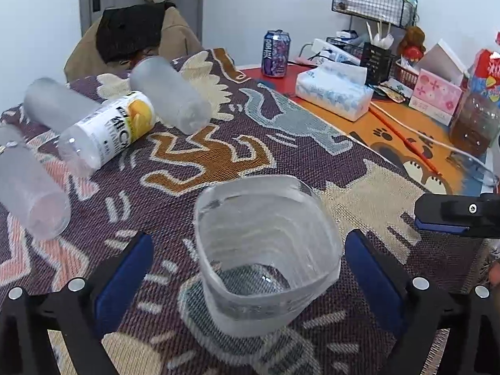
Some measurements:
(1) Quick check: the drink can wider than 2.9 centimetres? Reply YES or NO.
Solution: YES
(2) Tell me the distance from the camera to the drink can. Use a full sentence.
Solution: The drink can appears at a camera distance of 54.9 centimetres.
